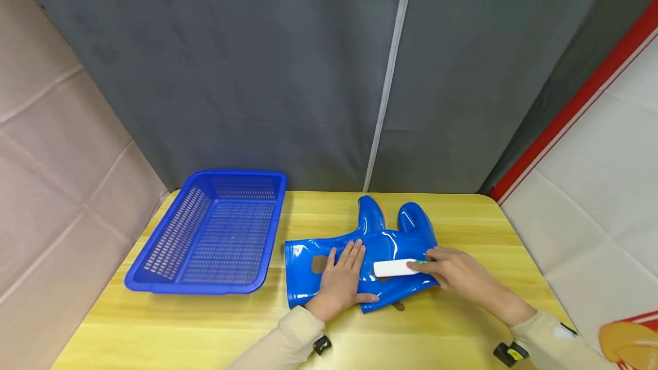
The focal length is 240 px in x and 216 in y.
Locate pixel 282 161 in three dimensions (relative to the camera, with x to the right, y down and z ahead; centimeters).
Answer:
(-13.0, -6.8, 65.4)

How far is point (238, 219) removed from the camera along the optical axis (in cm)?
66.6

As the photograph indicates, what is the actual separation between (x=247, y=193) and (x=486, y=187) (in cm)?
74.3

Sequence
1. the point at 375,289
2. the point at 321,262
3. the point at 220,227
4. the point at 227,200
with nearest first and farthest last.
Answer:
the point at 375,289
the point at 321,262
the point at 220,227
the point at 227,200

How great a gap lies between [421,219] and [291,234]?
0.34m

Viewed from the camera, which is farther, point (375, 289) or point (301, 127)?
point (301, 127)

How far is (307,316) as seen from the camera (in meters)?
0.39

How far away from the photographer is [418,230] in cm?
58.2

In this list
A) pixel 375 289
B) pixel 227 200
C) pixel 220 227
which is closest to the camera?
pixel 375 289

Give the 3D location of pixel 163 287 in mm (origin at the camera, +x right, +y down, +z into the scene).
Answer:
(-307, 212, 441)

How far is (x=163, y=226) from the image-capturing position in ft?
1.76

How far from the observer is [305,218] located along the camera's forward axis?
2.194ft

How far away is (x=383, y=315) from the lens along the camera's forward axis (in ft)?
1.63

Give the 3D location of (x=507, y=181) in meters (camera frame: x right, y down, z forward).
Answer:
(0.513, -0.007, 0.696)

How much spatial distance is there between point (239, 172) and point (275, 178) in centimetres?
10.3

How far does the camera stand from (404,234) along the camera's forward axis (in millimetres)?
571

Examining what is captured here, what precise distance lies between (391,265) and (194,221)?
0.51 metres

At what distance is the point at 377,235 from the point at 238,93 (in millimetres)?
468

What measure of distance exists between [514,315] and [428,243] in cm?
21.5

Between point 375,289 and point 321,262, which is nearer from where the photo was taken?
point 375,289

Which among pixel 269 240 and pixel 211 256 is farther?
pixel 211 256

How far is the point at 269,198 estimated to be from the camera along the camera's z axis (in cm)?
70.2

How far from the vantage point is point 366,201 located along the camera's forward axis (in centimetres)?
62.8
